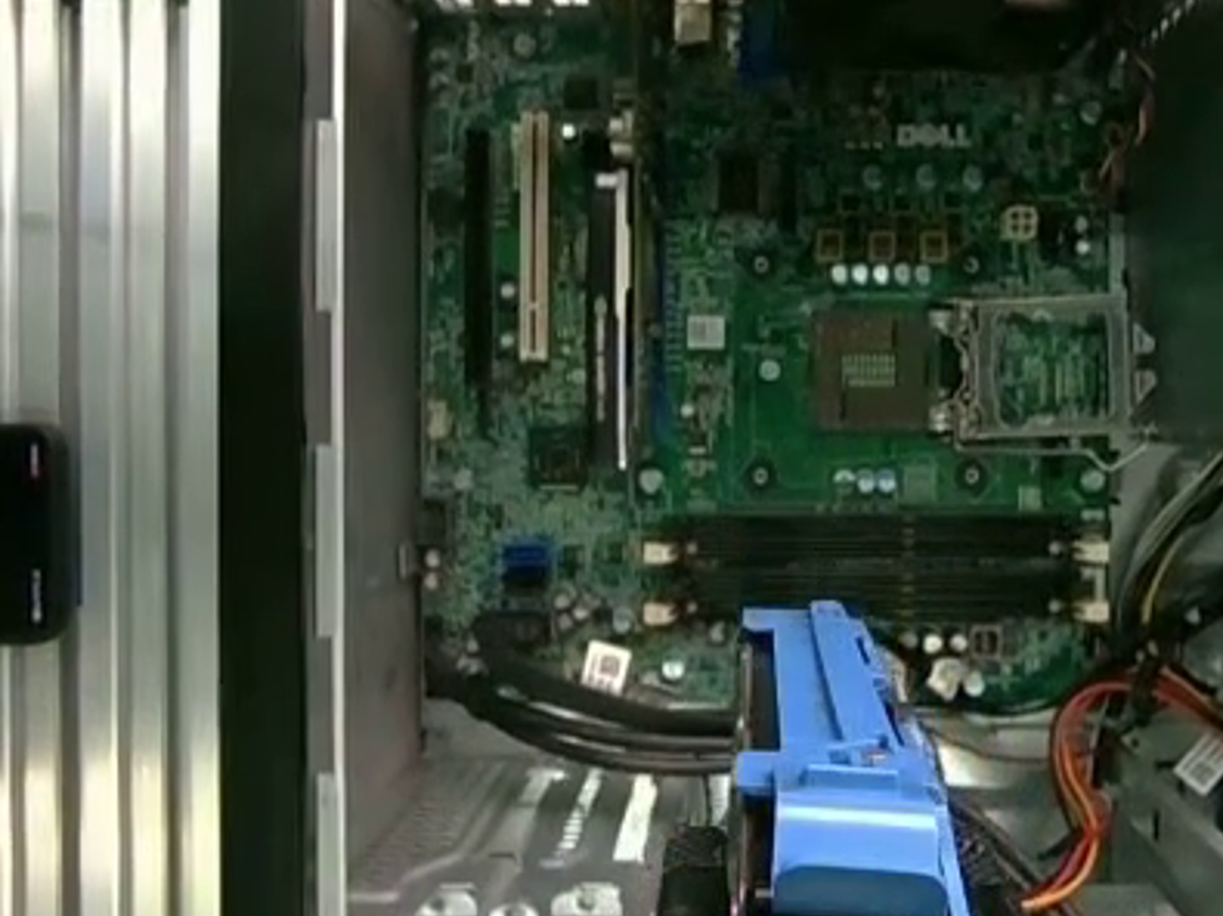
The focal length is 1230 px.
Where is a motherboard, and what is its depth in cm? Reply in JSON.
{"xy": [778, 335], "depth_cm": 43.5}
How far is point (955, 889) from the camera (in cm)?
12.8
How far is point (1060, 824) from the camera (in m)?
0.427
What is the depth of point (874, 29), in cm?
34.2
